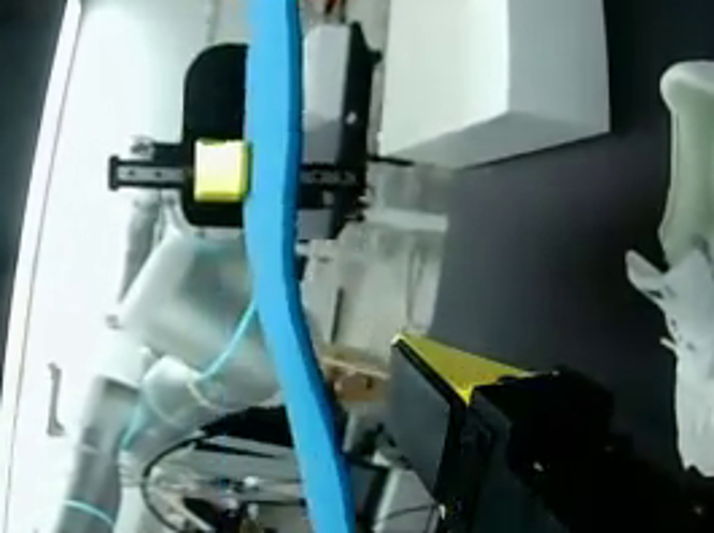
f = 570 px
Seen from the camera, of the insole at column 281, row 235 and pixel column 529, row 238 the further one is pixel column 529, row 238.
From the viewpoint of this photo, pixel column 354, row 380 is 299.9 centimetres away.
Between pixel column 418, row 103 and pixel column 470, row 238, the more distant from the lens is pixel column 470, row 238.
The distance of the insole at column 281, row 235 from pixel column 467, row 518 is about 12.2 centimetres.
